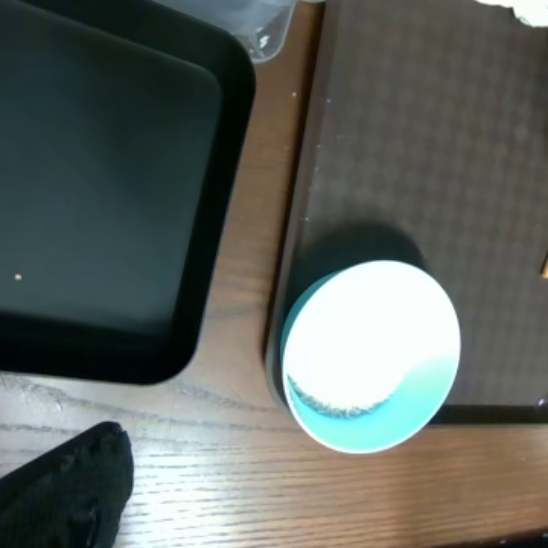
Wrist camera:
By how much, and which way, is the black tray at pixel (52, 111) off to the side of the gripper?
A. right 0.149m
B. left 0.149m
B
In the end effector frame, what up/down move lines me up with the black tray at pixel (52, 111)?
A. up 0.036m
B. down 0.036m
A
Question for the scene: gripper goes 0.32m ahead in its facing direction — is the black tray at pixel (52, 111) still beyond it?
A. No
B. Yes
A
